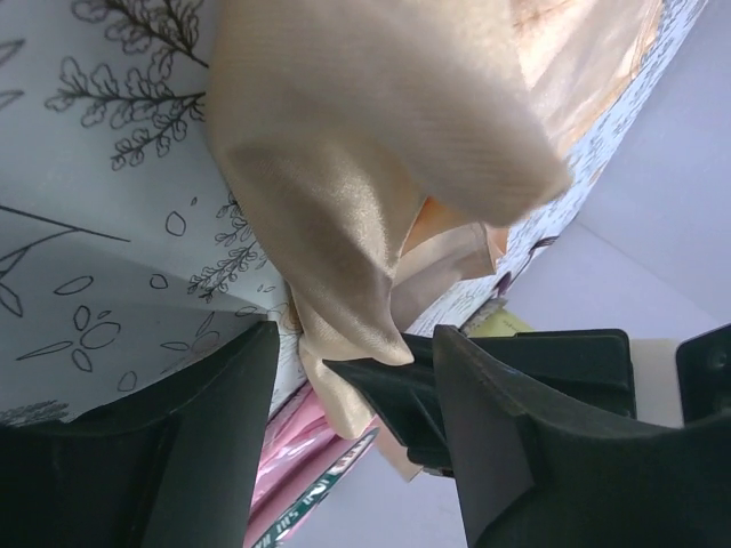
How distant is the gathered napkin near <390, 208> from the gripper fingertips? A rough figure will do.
approx. 2 inches

